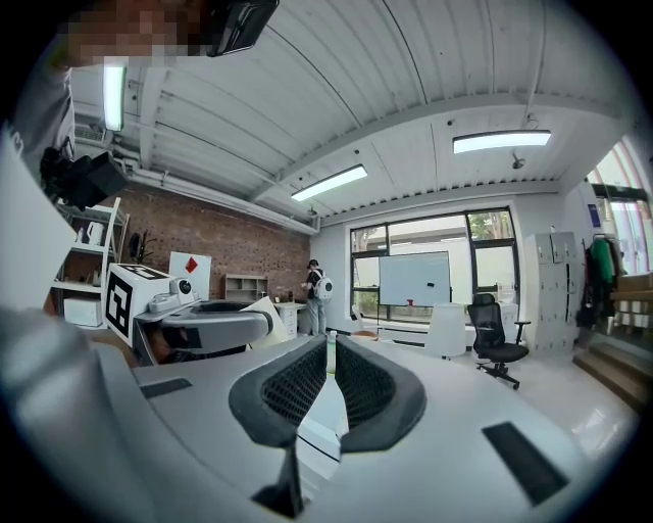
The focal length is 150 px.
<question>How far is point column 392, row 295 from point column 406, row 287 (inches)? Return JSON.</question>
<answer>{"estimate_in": 11.5}</answer>
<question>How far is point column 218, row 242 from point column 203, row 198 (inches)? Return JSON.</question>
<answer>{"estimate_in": 31.5}</answer>
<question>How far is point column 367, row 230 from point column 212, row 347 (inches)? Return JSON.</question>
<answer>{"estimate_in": 152.8}</answer>
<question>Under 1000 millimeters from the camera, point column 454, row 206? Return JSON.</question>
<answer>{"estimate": false}</answer>
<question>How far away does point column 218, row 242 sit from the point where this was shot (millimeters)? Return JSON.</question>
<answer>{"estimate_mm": 2412}</answer>
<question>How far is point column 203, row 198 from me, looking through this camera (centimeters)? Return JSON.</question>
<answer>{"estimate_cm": 203.8}</answer>
